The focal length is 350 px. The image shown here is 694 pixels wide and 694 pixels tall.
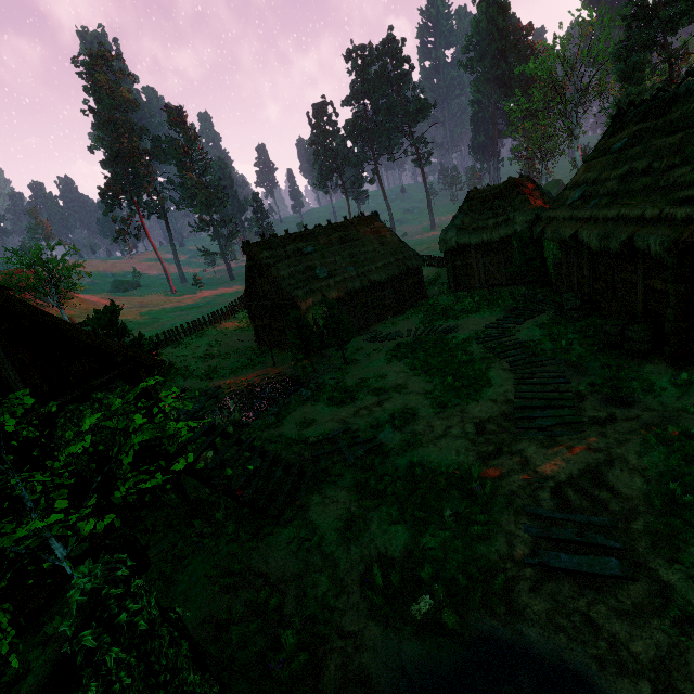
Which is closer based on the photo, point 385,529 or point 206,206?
point 385,529

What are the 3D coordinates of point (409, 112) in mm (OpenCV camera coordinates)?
(11882, -44738, 66125)

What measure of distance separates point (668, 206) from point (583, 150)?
6978 cm

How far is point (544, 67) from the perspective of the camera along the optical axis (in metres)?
47.8

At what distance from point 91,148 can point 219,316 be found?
56272 mm

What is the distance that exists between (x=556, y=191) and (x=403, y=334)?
49542 mm

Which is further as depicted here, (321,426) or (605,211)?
(605,211)

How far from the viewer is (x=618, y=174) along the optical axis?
45.6ft

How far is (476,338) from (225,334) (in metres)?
23.8

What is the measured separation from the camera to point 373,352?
19.3m

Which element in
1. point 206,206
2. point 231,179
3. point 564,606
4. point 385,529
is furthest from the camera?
point 231,179

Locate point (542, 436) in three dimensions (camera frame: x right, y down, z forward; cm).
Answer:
(474, 217, 841)

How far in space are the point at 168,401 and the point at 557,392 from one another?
10.1m

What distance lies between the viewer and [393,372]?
597 inches

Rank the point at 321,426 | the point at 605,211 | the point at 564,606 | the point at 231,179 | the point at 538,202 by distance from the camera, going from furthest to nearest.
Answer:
the point at 231,179, the point at 538,202, the point at 605,211, the point at 321,426, the point at 564,606

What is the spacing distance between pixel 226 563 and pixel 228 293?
56.1m

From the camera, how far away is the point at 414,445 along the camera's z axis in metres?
9.52

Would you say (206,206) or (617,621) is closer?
(617,621)

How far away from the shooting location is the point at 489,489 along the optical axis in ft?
22.6

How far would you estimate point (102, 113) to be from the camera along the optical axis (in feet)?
188

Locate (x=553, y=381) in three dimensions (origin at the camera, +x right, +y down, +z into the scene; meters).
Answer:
(6.33, 1.05, 10.63)

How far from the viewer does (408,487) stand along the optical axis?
779cm

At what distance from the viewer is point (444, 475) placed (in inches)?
308
